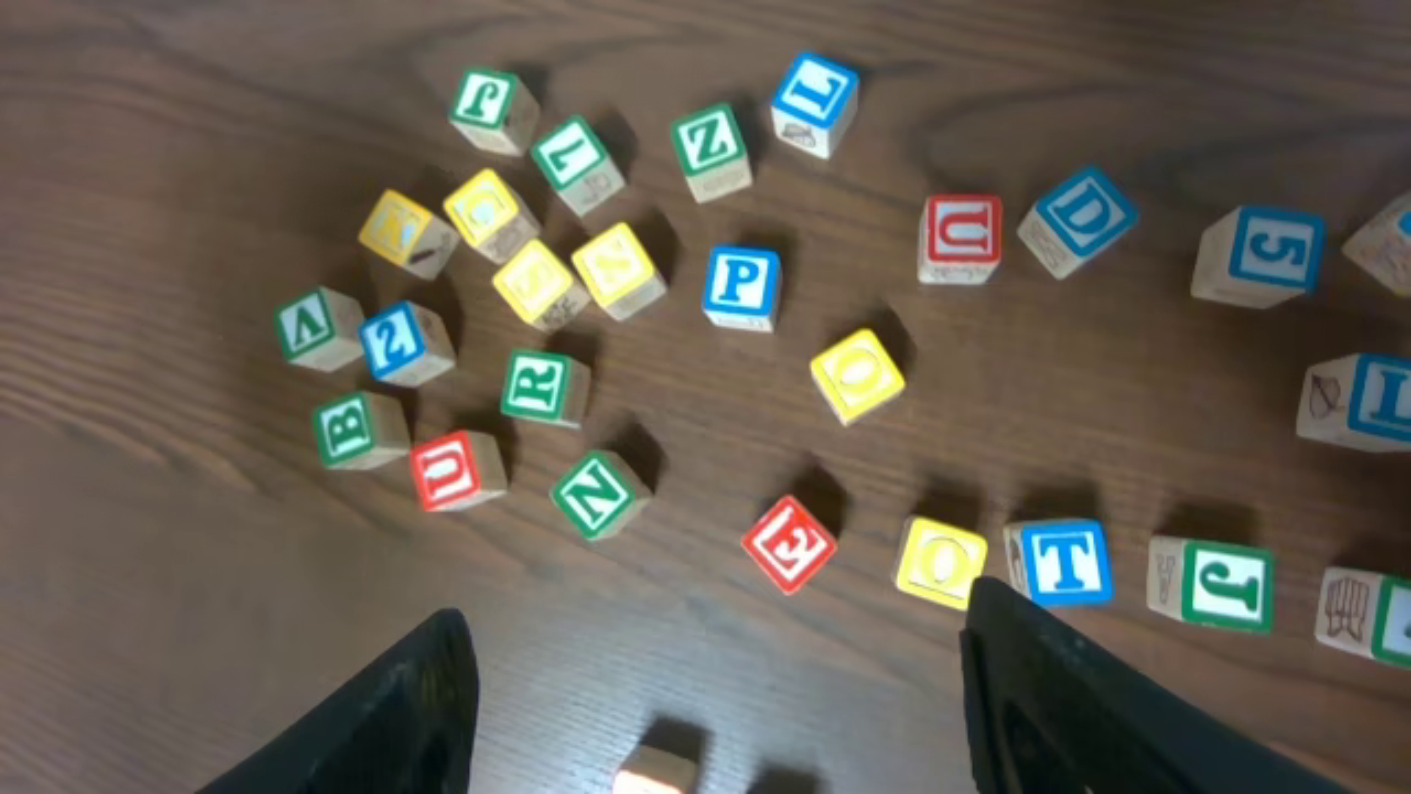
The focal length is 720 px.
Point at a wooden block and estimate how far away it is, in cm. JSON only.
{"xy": [320, 318], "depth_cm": 35.1}
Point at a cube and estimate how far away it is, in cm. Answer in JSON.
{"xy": [741, 276], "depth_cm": 31.4}
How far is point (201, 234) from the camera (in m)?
0.408
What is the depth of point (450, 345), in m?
0.367
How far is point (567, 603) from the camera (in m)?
0.339
